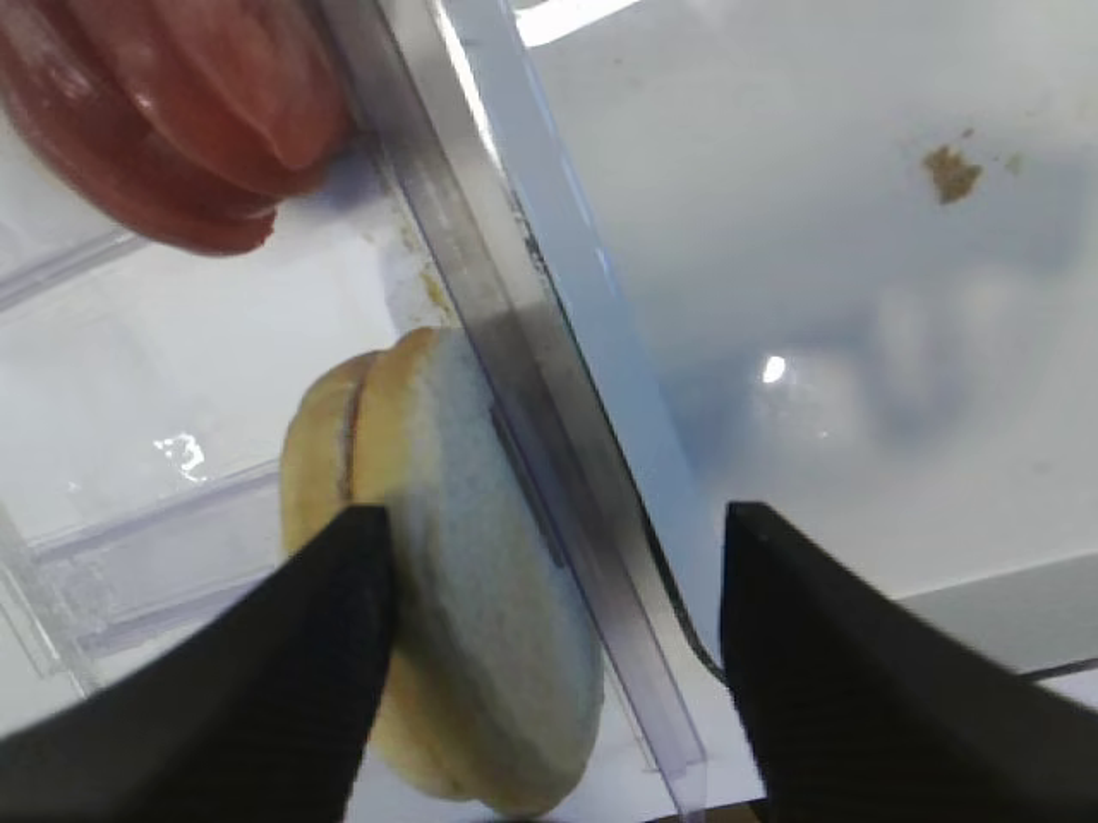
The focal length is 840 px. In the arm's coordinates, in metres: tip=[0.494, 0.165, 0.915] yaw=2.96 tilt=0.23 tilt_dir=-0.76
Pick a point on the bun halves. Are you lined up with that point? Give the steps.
Bun halves: pixel (455, 602)
Where the gripper would land: (618, 406)
Error right in the image ≈ -0.017 m
Error up in the image ≈ -0.010 m
Image right, in the arm's axes = (cos(yaw), sin(yaw)) = (cos(2.96), sin(2.96)) = (-0.984, 0.181)
Image up, in the arm's axes = (-sin(yaw), cos(yaw)) = (-0.181, -0.984)
Move = error right · image right + error up · image up = -0.017 · (-0.984, 0.181) + (-0.010) · (-0.181, -0.984) = (0.019, 0.007) m
Goal = tip + move = (0.494, 0.165) + (0.019, 0.007) = (0.513, 0.172) m
Distance to move = √(0.019² + 0.007²) = 0.02025 m
Lined up (within 0.02 m)? 0.02025 ≥ 0.02, so no
